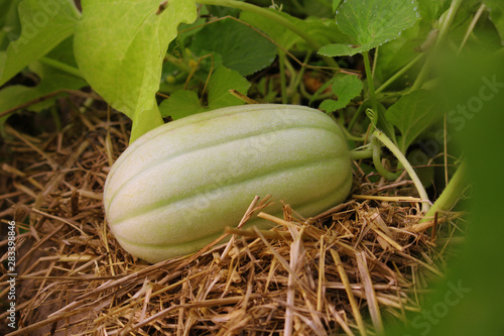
[request] dist the plant stem at (406, 168) to the pale green melon at (223, 175)? Use millimeters.
[reply] 163 mm
[request] What's the real length of the small green leaf at (214, 96), longest dimension? Use millimeters.
[reply] 92 mm
[request] How much does the pale green melon at (223, 175) measure along its longest side? Use millimeters.
[reply] 209 mm
